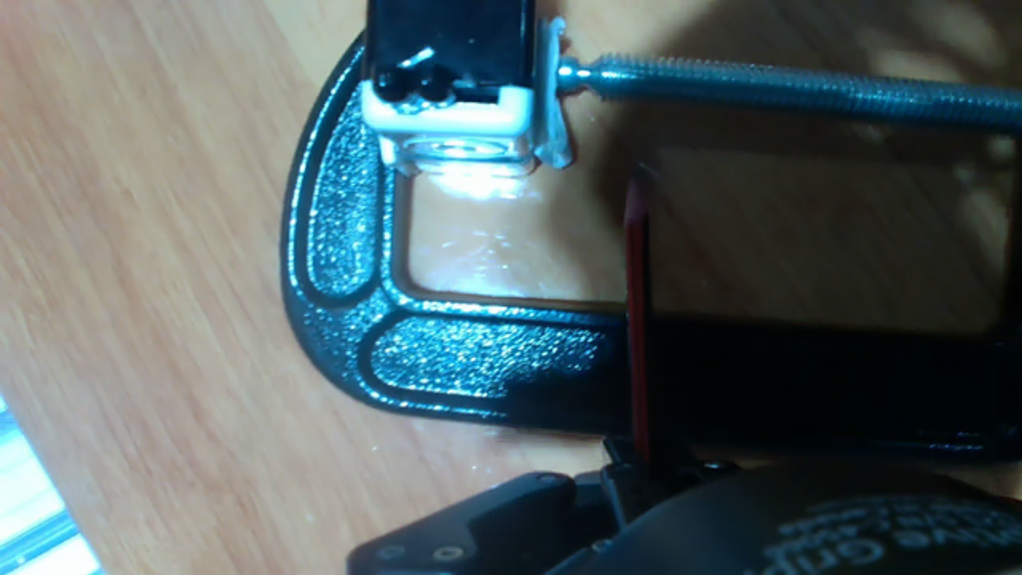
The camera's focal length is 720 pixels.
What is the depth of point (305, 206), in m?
0.254
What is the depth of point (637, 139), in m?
0.267
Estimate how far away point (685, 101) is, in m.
0.245
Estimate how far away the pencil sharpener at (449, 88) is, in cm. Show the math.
True size ≈ 4.4 cm
Opposite edges: (360, 88), (532, 88)
Apparent size = 532 - 360 = 172 px
Depth = focal length * true size / apparent size = 720 * 4.4 / 172 = 18.4 cm
